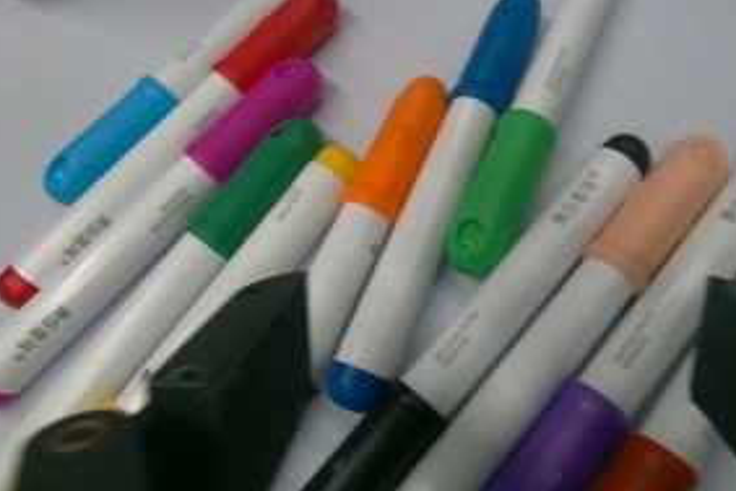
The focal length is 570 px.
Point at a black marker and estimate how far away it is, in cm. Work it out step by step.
Position in the image: (352, 487)
Edge pixels: (441, 335), (485, 371)
Span in the image = sqrt((485 - 441)**2 + (371 - 335)**2) = 57 px
True span ~ 1.3 cm
Distance from the camera = focal length * true span / span in the image = 570 * 1.3 / 57 = 13.0 cm
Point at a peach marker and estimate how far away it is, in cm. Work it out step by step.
Position in the image: (656, 206)
Edge pixels: (518, 340), (563, 375)
Span in the image = sqrt((563 - 518)**2 + (375 - 340)**2) = 57 px
True span ~ 1.3 cm
Distance from the camera = focal length * true span / span in the image = 570 * 1.3 / 57 = 13.0 cm
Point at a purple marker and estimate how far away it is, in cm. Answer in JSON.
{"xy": [547, 474], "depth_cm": 12.1}
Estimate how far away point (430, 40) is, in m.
0.189
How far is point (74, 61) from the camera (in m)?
0.205
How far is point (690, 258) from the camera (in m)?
0.135
